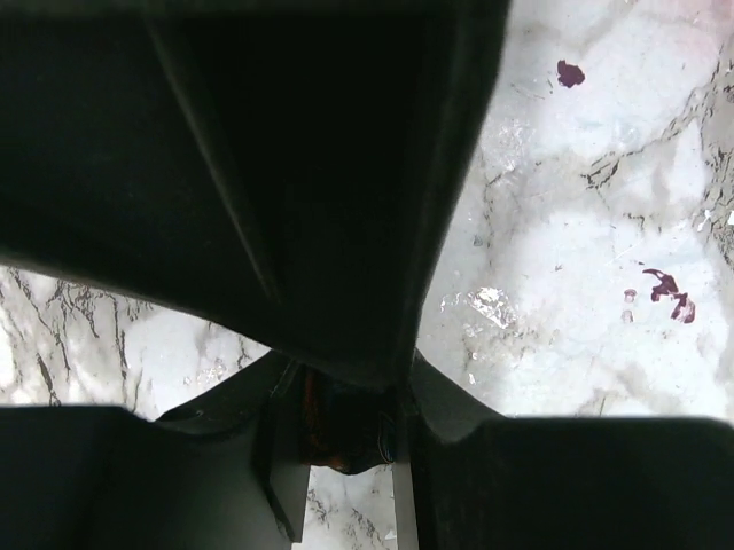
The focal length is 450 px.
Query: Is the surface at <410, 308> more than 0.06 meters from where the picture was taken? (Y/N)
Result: Y
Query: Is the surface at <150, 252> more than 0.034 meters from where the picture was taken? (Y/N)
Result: Y
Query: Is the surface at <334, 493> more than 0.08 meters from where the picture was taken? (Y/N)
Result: Y
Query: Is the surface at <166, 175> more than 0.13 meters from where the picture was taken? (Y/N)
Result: N
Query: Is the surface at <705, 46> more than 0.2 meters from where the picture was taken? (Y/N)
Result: N
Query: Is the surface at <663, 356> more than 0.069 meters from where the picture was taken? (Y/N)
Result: Y
